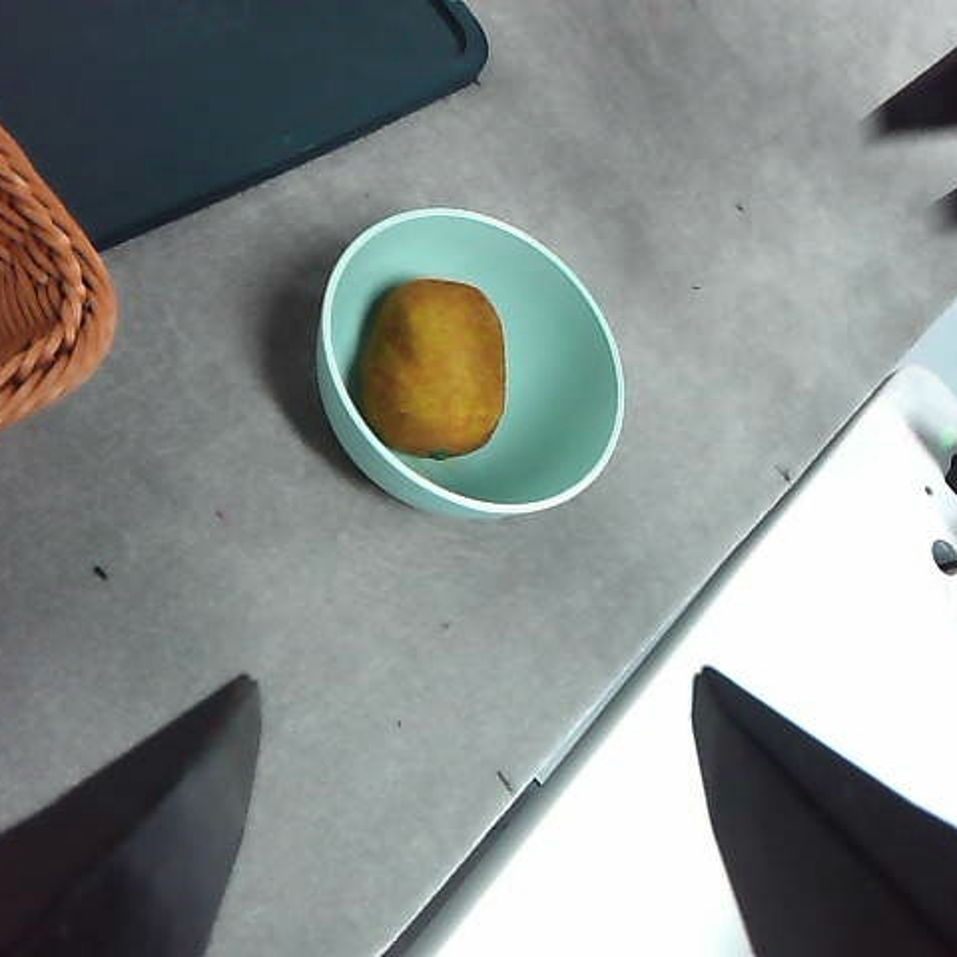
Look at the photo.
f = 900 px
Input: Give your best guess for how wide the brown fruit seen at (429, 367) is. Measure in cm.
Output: About 5.5 cm.
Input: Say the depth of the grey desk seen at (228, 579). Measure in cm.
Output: About 31.1 cm.
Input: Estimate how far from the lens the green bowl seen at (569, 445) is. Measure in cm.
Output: About 35.5 cm.
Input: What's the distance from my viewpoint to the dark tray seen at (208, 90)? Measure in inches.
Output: About 14.6 in.
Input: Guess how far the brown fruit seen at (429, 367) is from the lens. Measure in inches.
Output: About 12.8 in.
